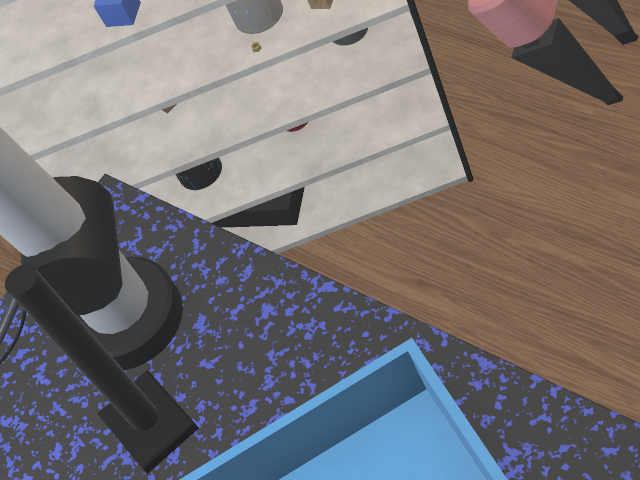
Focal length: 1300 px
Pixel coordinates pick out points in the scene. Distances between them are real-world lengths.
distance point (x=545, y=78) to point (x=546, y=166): 0.2 m
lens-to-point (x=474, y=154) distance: 2.1 m
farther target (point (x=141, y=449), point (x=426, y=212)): Point (x=426, y=212)
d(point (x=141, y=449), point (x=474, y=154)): 1.1 m
